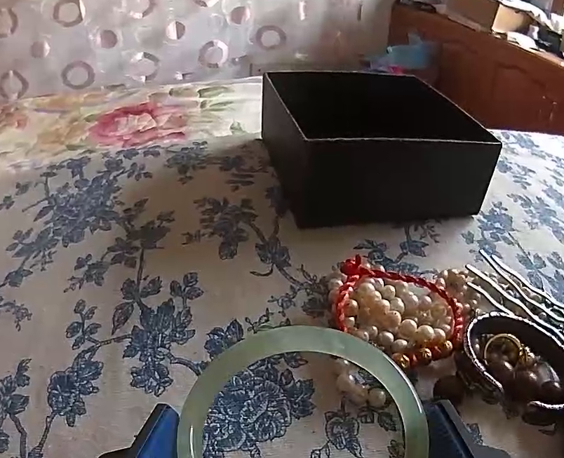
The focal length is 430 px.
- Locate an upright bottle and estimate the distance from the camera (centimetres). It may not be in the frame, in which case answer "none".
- none
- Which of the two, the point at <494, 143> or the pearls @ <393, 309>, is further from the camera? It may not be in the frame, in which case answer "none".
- Farther: the point at <494, 143>
